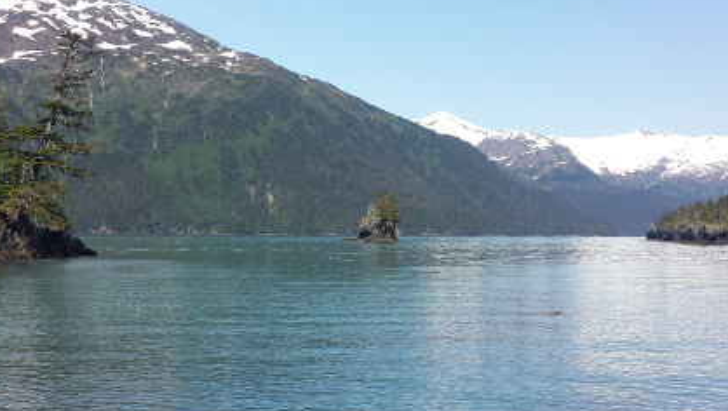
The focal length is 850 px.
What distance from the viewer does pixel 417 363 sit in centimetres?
5078

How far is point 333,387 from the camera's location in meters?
42.6

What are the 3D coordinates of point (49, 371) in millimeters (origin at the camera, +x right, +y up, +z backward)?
(-16961, -8997, -45281)

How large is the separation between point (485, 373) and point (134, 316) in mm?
36154

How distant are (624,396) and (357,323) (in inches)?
1297

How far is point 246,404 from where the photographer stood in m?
38.0

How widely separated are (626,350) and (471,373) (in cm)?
1470

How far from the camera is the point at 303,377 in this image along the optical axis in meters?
45.4

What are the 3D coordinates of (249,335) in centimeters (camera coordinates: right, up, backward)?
(-838, -955, -6229)

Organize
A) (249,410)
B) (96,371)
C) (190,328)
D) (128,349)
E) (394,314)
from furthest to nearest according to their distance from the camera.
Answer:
(394,314) → (190,328) → (128,349) → (96,371) → (249,410)

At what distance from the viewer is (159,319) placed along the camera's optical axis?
70152 millimetres

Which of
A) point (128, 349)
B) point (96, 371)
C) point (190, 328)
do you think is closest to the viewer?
point (96, 371)

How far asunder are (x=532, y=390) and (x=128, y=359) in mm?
23421

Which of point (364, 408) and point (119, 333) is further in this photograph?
point (119, 333)

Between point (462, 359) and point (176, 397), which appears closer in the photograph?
point (176, 397)

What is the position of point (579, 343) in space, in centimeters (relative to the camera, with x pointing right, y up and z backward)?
(1480, -958, -5971)

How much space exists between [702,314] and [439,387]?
4659cm

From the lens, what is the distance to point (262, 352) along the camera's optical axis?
177ft

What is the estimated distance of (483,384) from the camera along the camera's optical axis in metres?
44.0

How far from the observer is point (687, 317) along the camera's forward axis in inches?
3050

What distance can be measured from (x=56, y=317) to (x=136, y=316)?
6.64 m

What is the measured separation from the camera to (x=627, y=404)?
3920 centimetres

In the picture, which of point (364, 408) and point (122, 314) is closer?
point (364, 408)
